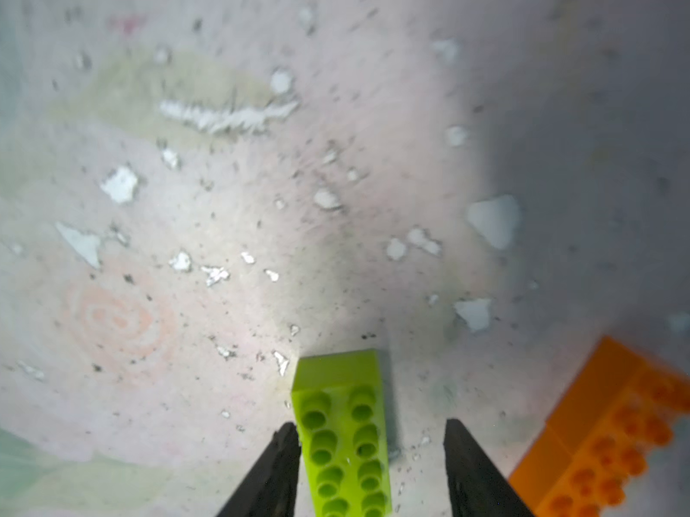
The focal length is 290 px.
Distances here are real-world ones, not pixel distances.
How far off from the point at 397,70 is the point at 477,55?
0.02 m

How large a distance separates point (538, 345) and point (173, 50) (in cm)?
15.2

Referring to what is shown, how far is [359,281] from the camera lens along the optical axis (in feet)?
0.34

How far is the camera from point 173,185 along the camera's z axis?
9.2 cm

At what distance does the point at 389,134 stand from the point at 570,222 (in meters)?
0.07

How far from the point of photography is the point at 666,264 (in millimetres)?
103

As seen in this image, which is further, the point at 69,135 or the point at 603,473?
the point at 603,473

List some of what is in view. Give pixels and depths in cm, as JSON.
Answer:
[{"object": "lime brick", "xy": [345, 429], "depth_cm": 9.8}]

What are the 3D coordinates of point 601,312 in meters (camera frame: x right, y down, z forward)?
(0.101, 0.020, 0.107)

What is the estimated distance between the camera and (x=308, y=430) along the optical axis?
93 mm

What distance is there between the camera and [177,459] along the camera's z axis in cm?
12.3

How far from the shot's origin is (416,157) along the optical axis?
0.298ft

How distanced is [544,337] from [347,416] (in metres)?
0.08

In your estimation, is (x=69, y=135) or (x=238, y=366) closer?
(x=69, y=135)

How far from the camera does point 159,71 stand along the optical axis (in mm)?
84

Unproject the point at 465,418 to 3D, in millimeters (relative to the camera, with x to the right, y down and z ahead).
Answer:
(52, 64, 120)

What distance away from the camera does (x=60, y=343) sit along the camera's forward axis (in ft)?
0.35
